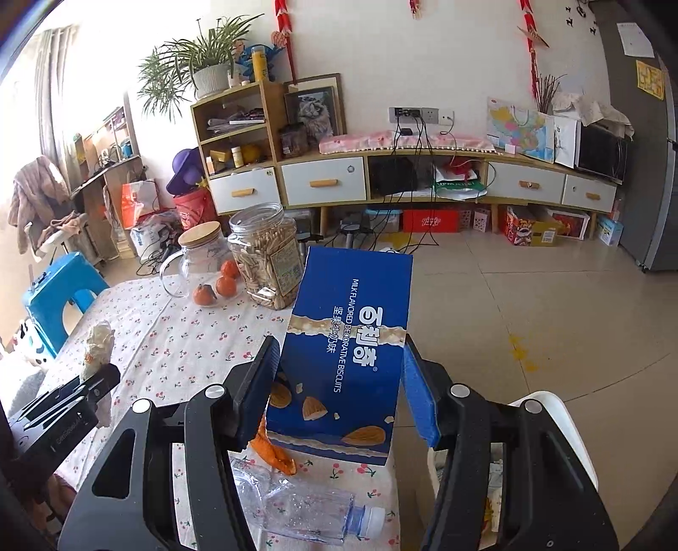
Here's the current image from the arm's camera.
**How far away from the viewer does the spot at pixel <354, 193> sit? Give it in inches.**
43.7 inches

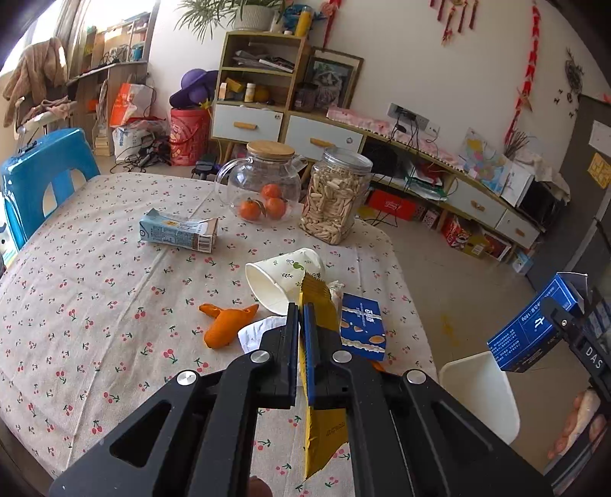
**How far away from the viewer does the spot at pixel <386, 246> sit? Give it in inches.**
18.2 inches

